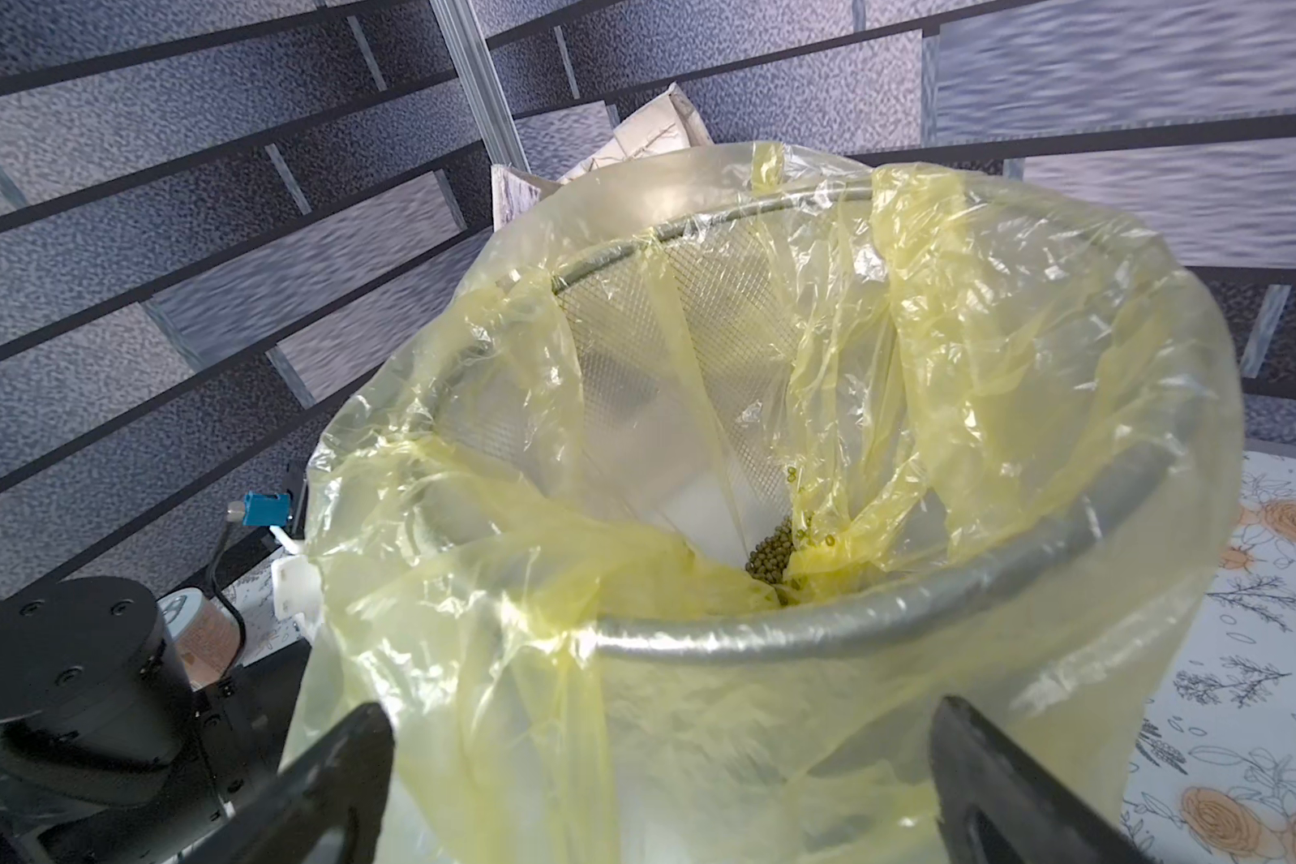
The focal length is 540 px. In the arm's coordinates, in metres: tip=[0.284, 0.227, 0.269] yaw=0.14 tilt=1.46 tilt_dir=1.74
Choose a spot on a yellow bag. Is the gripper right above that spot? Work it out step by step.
Yellow bag: at (918, 359)
Where the gripper would land: (698, 828)
Gap right in the image ~ 0.105 m
Gap up in the image ~ 0.158 m
Image right, in the arm's axes = (cos(yaw), sin(yaw)) = (cos(0.14), sin(0.14)) = (0.990, 0.140)
Image up, in the arm's axes = (-sin(yaw), cos(yaw)) = (-0.140, 0.990)
Move = gap right * image right + gap up * image up = 0.105 * (0.990, 0.140) + 0.158 * (-0.140, 0.990) = (0.082, 0.171) m
New position = tip + move = (0.284, 0.227) + (0.082, 0.171) = (0.366, 0.398) m
Length of the move = sqrt(0.082**2 + 0.171**2) = 0.190 m
Lined up (within 0.02 m)? 0.190 >= 0.02, so no
